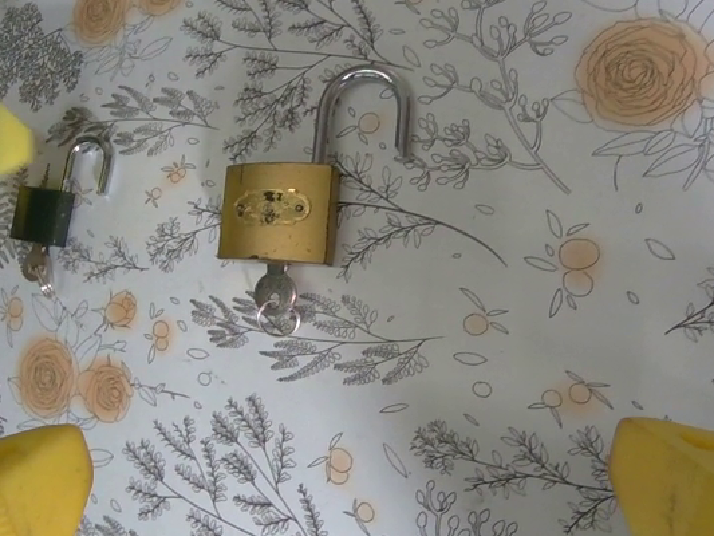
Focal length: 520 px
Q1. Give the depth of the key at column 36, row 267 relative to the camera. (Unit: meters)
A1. 0.261

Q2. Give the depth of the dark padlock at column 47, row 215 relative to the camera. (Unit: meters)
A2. 0.254

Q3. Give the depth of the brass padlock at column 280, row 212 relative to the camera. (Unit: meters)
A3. 0.201

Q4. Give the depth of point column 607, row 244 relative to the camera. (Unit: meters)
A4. 0.176

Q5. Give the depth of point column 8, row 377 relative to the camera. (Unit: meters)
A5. 0.268

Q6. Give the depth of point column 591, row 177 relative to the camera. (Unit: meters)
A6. 0.180

